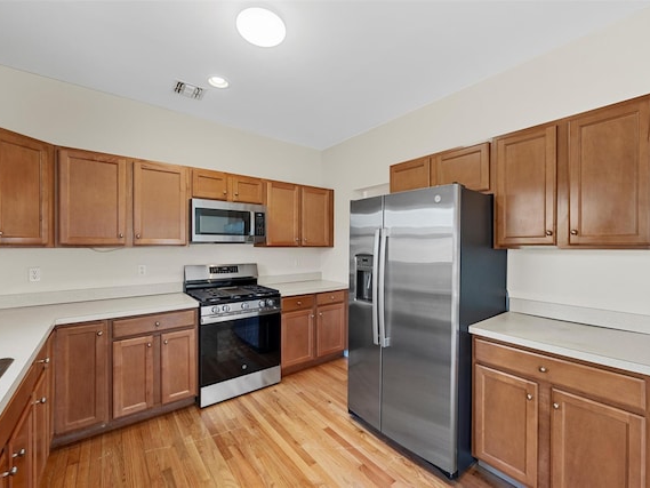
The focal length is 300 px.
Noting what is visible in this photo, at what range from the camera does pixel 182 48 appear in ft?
6.86

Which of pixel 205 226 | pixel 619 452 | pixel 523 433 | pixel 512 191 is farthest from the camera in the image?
pixel 205 226

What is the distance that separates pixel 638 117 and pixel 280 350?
312 centimetres

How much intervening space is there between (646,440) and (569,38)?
231 cm

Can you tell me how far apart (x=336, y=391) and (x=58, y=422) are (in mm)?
2100

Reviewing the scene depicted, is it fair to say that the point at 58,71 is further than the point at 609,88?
Yes

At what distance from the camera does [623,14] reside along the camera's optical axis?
173cm

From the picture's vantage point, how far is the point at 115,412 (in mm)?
2251

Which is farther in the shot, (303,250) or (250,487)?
(303,250)

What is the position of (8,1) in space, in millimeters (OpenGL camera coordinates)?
(-1774, 1359, -1724)

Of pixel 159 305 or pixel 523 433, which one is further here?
pixel 159 305

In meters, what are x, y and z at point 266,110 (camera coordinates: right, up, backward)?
(-0.59, 1.35, -3.05)

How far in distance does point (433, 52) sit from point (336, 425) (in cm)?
289

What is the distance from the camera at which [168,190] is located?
2.77 meters

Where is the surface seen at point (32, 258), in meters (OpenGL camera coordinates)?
(-2.32, -0.12, -2.43)

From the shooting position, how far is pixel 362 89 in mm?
2623

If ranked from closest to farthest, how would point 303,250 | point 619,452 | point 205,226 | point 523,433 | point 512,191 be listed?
point 619,452, point 523,433, point 512,191, point 205,226, point 303,250

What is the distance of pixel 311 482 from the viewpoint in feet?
5.97

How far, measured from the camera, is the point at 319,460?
2.01m

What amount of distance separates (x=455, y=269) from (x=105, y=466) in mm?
2520

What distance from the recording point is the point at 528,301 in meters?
2.13

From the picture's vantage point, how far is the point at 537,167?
1835 mm

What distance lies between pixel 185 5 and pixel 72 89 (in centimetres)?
161
